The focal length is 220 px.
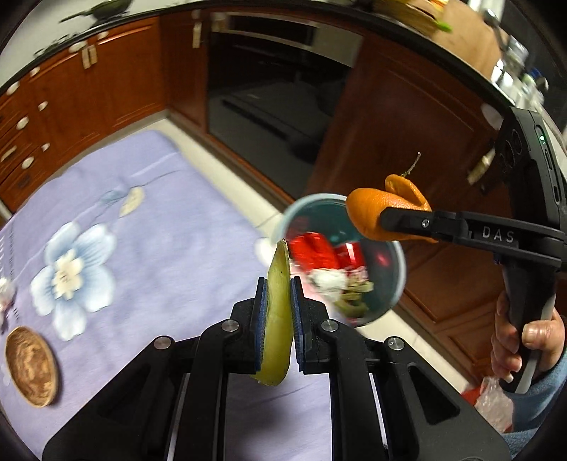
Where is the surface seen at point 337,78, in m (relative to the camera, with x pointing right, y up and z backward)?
(0.140, 0.355, -0.406)

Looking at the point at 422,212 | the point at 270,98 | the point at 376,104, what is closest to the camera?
the point at 422,212

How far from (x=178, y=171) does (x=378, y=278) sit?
1.321 feet

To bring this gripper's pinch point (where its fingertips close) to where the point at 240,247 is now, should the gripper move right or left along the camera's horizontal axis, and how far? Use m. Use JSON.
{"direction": "left", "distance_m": 0.041}

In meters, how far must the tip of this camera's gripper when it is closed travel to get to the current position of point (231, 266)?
0.109

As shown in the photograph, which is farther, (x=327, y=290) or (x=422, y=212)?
(x=327, y=290)

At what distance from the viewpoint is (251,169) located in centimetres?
87.2

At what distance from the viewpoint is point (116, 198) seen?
0.247 metres

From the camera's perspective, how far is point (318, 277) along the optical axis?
1.273 feet

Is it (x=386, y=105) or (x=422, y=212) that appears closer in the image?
(x=422, y=212)

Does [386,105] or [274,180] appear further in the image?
[274,180]

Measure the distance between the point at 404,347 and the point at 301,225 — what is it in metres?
0.357

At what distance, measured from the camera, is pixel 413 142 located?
377 millimetres

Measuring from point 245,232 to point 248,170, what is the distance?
26.86 inches

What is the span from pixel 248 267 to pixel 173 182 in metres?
0.165

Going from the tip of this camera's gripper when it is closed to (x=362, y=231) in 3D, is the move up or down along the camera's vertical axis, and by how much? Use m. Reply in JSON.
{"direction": "up", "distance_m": 0.034}

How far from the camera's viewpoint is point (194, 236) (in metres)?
0.239

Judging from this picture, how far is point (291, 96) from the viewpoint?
52.7 cm

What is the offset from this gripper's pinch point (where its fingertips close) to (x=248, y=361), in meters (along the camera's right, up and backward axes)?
(-0.010, -0.010, 0.066)

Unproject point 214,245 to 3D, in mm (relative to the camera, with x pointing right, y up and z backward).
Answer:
(-71, -17, -237)

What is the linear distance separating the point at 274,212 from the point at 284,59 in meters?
0.590

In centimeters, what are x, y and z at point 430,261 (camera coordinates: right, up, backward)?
(43.2, -8.7, -50.3)

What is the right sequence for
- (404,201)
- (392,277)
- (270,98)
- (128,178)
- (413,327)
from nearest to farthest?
(404,201)
(128,178)
(392,277)
(270,98)
(413,327)

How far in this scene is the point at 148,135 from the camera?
332mm

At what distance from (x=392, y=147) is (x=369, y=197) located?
1.176ft

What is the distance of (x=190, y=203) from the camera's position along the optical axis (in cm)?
26.2

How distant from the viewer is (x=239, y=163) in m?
0.898
